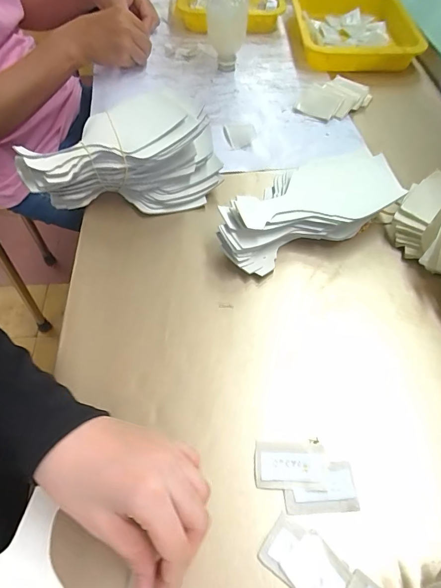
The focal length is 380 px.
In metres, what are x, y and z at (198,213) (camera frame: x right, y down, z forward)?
(-0.026, -0.096, 0.458)

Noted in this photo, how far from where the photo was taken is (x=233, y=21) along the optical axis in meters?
0.579

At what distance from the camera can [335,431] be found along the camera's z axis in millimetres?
316

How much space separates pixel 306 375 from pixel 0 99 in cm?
59.9

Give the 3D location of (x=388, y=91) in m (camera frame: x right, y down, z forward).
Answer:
(0.256, -0.309, 0.588)

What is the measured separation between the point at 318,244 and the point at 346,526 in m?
0.265

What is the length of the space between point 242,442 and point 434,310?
0.226m

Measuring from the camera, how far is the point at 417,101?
58.1 cm

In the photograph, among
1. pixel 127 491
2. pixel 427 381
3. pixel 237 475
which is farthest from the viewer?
pixel 427 381

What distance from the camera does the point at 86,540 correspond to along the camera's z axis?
0.274 m

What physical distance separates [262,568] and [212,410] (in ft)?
0.376

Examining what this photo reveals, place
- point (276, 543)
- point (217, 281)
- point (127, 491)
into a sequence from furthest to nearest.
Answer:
point (217, 281) → point (276, 543) → point (127, 491)

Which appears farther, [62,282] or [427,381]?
[62,282]

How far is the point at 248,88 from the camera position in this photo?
0.591 m

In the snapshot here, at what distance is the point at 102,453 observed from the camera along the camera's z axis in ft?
0.772

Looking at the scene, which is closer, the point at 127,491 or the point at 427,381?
the point at 127,491

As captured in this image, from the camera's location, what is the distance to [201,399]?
12.97 inches

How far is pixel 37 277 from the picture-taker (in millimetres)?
1231

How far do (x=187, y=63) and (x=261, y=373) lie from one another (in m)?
0.525

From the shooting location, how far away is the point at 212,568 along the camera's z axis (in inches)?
10.49

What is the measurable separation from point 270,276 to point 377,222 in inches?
5.73

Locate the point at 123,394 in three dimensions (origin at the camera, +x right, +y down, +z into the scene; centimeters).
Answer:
(-8.3, 8.6, 33.0)

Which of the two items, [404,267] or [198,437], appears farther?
[404,267]
